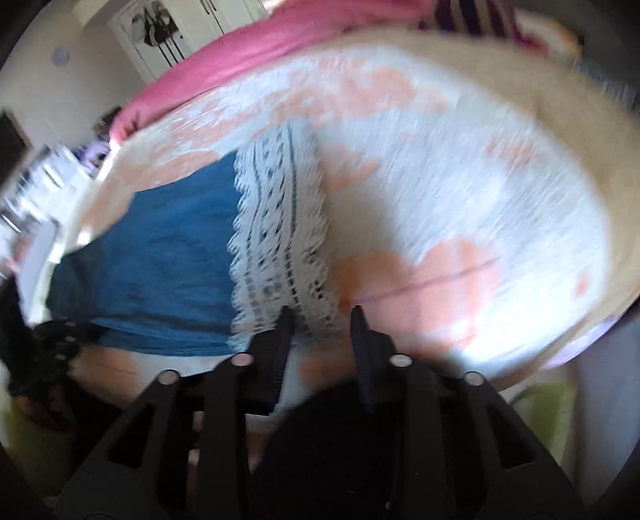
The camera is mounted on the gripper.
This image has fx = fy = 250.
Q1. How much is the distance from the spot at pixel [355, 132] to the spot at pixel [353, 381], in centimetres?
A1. ~22.5 centimetres

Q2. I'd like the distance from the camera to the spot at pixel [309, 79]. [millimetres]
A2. ~379 millimetres

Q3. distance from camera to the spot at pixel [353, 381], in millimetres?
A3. ~123 millimetres

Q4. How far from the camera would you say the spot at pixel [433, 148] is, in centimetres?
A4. ~18.6 centimetres

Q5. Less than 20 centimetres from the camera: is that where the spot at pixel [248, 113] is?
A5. nope

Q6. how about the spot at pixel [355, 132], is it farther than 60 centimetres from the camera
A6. nope

